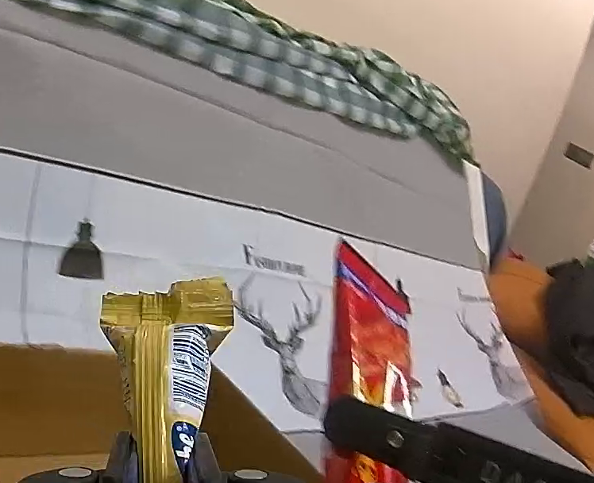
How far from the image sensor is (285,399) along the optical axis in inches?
29.46

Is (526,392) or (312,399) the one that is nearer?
(312,399)

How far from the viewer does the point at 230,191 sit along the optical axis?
79.5 centimetres

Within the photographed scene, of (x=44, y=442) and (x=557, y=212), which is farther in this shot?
(x=557, y=212)

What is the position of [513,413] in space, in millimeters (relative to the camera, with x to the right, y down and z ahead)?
(457, 332, 1126)

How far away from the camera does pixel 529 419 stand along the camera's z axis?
44.45 inches

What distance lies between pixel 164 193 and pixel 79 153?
0.411ft

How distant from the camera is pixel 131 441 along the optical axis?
0.12 metres

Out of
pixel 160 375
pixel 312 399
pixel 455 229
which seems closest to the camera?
pixel 160 375

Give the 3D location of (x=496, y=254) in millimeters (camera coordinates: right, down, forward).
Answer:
(559, 25, 1587)

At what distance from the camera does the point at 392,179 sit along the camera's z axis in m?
1.11

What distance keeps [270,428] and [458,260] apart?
95.1 centimetres

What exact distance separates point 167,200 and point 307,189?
0.27 metres

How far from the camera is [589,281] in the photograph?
54.14 inches

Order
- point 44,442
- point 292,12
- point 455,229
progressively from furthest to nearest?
point 455,229, point 292,12, point 44,442

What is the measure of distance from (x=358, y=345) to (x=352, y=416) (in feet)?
0.18

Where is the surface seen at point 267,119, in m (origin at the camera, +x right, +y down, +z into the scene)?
(-0.039, -0.176, 0.847)

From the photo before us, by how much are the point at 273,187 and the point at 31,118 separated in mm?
378

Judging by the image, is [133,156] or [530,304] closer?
[133,156]

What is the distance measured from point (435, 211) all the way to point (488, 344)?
30.2cm

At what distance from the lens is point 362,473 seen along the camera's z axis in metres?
0.21

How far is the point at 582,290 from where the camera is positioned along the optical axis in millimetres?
1334

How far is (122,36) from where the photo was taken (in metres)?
0.65
